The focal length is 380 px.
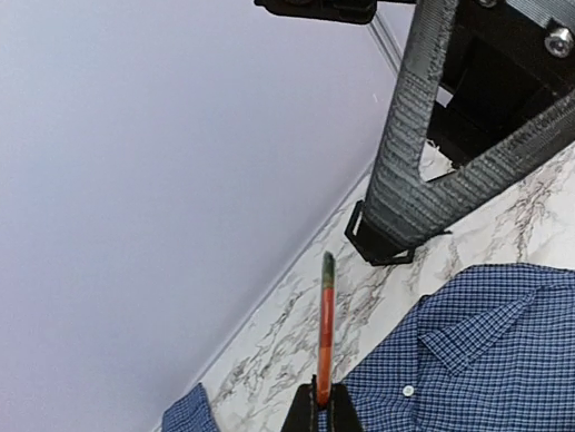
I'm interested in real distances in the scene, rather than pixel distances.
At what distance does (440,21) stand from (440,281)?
0.452m

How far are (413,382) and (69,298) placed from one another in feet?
1.652

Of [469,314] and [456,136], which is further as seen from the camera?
[469,314]

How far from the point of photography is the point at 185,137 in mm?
593

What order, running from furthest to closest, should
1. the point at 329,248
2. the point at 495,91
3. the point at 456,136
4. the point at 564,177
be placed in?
the point at 329,248 > the point at 564,177 > the point at 456,136 > the point at 495,91

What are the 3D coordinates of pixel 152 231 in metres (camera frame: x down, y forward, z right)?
(0.025, 0.582, -0.218)

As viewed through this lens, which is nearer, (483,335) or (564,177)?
(483,335)

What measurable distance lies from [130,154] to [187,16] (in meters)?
0.251

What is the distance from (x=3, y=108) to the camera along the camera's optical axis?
429 millimetres

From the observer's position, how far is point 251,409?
0.500 m

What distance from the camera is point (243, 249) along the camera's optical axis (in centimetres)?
67.3

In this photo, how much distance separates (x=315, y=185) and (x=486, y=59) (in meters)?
0.631

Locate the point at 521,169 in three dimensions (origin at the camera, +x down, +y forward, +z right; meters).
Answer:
(-0.010, 0.070, 0.050)

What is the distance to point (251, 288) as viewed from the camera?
69.0 centimetres

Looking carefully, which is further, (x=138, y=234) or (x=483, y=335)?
(x=138, y=234)

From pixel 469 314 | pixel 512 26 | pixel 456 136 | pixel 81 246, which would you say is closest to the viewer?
pixel 512 26

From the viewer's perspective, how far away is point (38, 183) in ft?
1.556

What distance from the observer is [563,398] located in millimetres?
263

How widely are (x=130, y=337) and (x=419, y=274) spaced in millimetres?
471

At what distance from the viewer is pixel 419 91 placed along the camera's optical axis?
2.96 inches

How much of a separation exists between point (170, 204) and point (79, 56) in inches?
11.03

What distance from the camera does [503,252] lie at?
1.420 ft

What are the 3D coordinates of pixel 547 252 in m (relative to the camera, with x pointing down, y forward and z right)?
(0.048, 0.386, 0.320)
